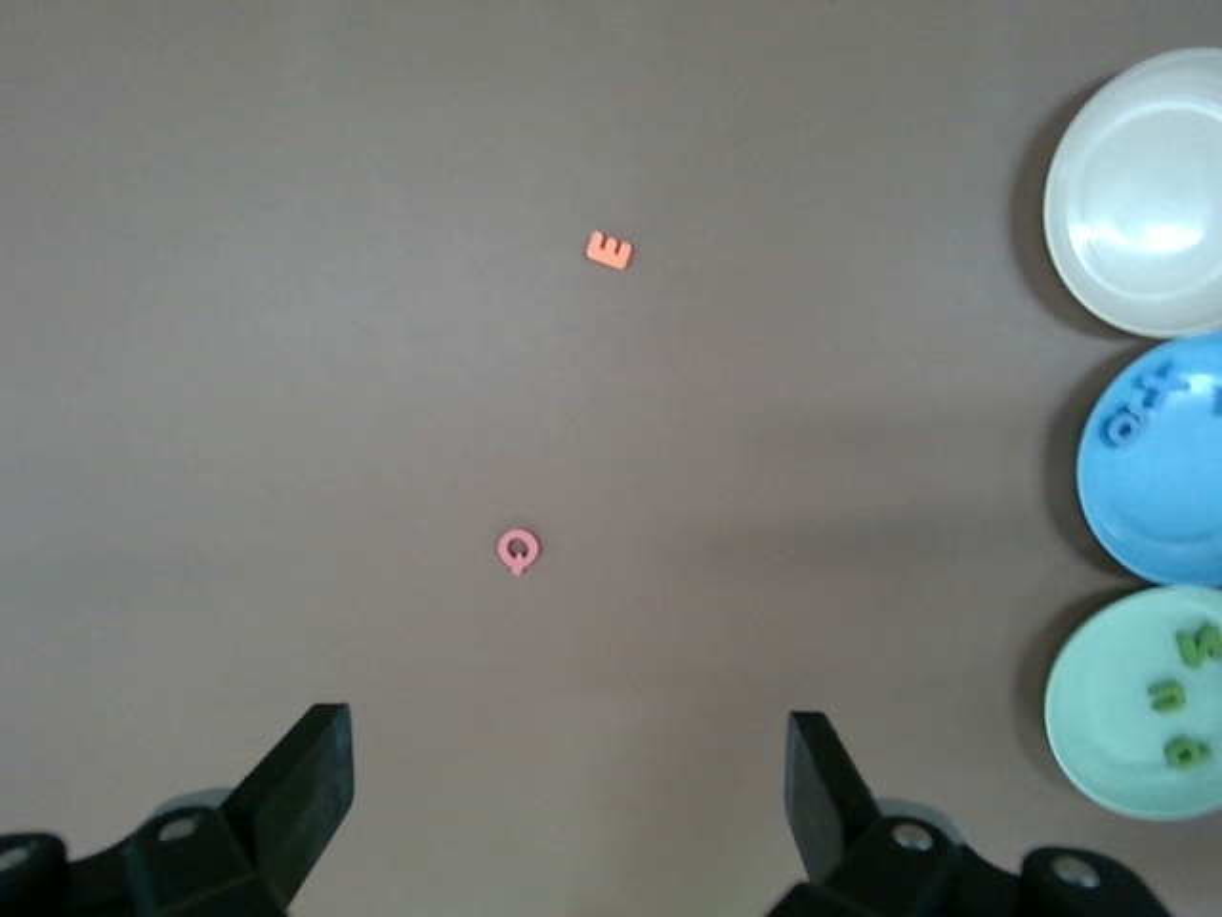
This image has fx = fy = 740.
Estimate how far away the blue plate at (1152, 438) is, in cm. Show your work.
True span ≈ 17.9 cm
Edges: (1149, 352), (1149, 579)
Span in pixels = 579 − 352 = 227 px
Distance = focal length × true span ÷ span in pixels = 740 × 17.9 ÷ 227 = 58.4 cm
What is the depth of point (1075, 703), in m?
0.607
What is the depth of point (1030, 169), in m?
0.556
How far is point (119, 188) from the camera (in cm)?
58.4
